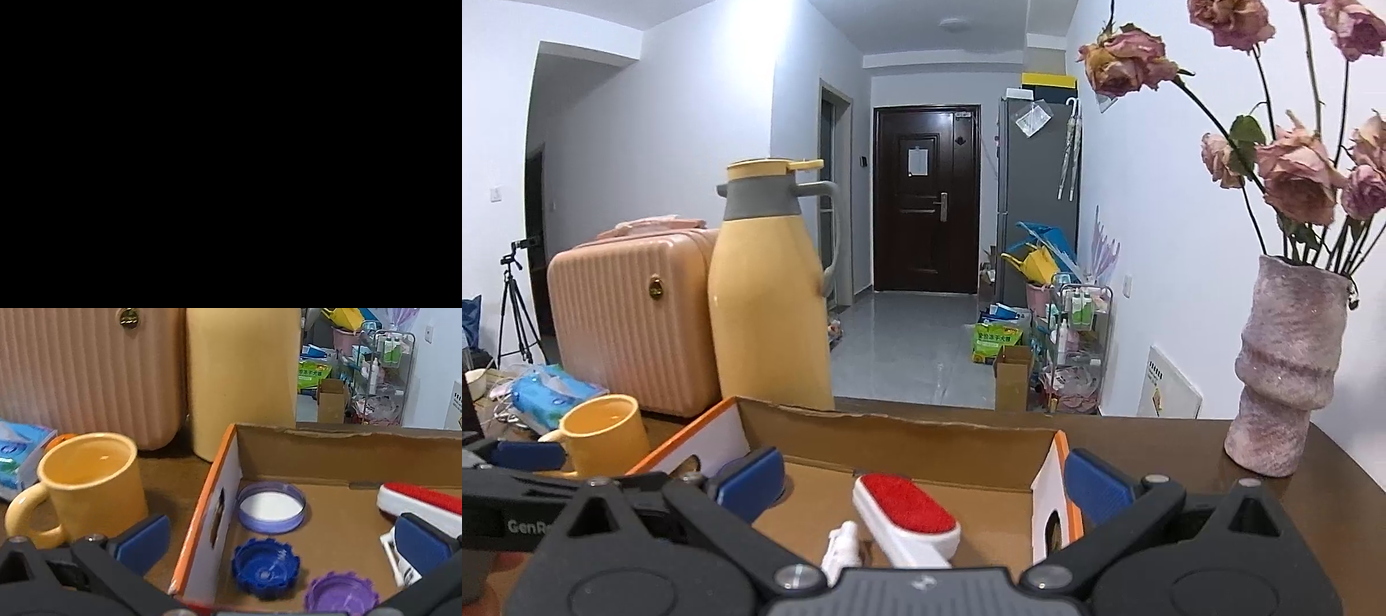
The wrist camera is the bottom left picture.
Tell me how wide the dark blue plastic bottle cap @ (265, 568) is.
Around 0.054 m.
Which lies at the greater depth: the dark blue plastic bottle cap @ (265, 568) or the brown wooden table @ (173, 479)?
The brown wooden table.
